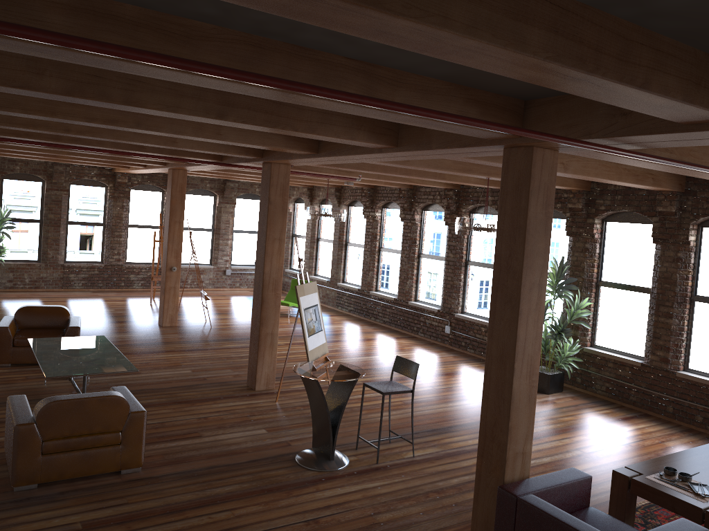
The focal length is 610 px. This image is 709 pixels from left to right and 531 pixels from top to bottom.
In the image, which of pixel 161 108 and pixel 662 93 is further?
pixel 161 108

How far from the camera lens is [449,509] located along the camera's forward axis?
5306 millimetres

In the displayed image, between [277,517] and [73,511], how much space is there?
5.21ft

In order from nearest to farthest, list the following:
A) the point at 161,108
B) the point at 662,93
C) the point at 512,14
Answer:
the point at 512,14 < the point at 662,93 < the point at 161,108

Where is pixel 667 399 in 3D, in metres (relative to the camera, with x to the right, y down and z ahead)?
(4.30, 2.23, 8.41)

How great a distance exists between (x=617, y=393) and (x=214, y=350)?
21.0ft

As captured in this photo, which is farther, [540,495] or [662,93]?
[540,495]

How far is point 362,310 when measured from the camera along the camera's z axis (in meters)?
14.7

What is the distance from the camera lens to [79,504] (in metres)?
4.91

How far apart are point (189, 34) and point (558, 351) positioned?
853 centimetres

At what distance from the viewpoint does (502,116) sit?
168 inches

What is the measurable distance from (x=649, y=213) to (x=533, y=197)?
5.08 meters

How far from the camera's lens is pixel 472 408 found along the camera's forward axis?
8218mm

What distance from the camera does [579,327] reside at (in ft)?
31.6

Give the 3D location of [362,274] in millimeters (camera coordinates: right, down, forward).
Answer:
(191, 889, 14738)

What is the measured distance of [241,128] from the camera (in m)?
6.32

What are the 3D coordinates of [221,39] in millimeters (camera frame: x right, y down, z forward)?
(-678, -1011, 3137)

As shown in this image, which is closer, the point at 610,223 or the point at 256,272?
the point at 256,272

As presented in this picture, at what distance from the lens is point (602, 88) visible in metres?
2.69

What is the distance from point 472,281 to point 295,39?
30.2ft

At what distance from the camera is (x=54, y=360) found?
6.97m

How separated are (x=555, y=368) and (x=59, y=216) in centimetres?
1219

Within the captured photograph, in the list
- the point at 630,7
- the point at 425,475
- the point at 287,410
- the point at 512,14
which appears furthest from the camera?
the point at 287,410
